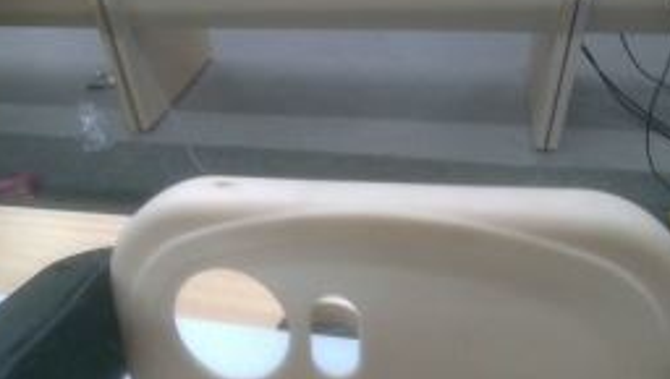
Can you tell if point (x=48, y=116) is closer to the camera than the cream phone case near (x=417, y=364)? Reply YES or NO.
NO
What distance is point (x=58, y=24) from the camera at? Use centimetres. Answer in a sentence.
Measured from the camera, point (x=58, y=24) is 161.9 centimetres away.
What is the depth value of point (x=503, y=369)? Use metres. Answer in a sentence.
The camera is separated from point (x=503, y=369) by 0.067 metres.
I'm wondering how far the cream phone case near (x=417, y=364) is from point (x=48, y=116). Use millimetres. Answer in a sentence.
The vector from point (x=48, y=116) to the cream phone case near (x=417, y=364) has a length of 2080 millimetres.
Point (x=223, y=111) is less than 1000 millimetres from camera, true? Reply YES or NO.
NO
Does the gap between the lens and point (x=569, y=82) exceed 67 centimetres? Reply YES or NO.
YES
